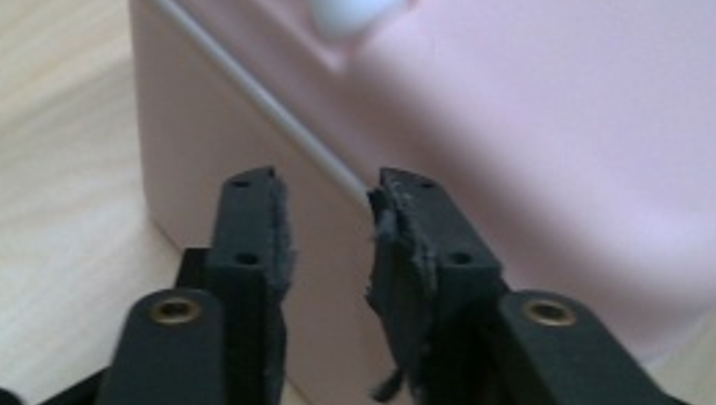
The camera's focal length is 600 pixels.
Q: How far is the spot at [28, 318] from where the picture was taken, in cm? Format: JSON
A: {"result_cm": 20.7}
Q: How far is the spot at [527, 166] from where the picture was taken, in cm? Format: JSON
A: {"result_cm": 9.9}
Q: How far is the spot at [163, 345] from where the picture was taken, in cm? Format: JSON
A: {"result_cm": 6.3}
